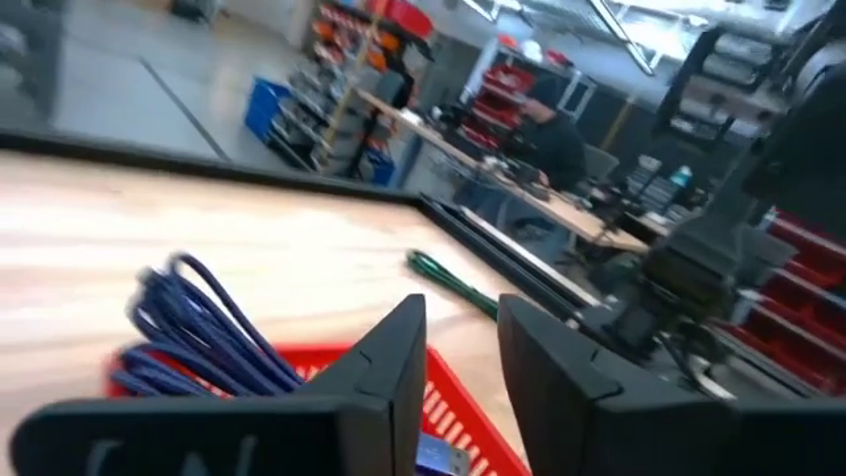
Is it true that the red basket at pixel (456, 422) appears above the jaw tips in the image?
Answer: no
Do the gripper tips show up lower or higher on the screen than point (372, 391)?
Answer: higher
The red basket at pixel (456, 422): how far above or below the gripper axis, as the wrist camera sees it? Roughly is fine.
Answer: 4 inches down
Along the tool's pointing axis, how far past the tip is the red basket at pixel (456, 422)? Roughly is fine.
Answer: 3 inches
